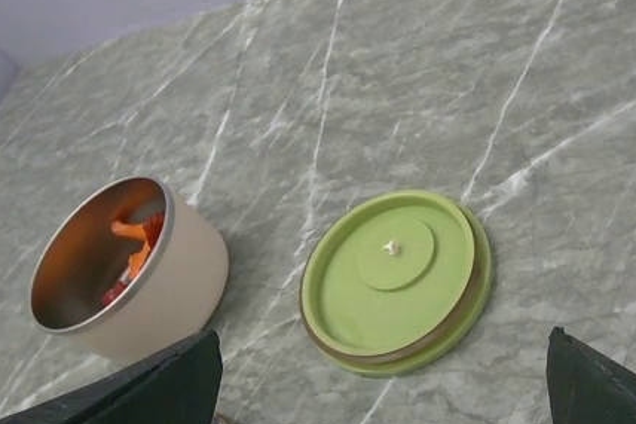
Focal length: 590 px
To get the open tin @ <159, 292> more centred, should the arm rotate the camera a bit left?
Yes
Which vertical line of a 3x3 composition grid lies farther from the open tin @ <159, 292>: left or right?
Right
